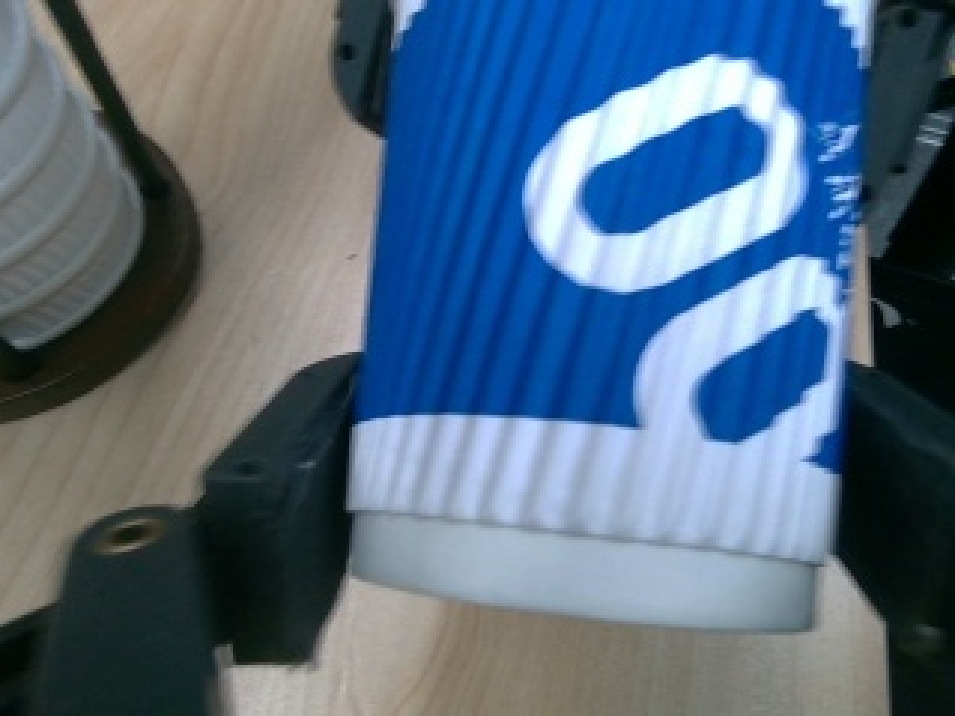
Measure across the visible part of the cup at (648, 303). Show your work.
Real size ≈ 5.0 cm
Opposite edges: (374, 283), (845, 319)
Size in the image = √((845 - 374)² + (319 - 283)²) = 472 px
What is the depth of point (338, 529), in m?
0.081
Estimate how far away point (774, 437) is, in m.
0.063
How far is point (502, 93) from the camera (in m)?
0.064
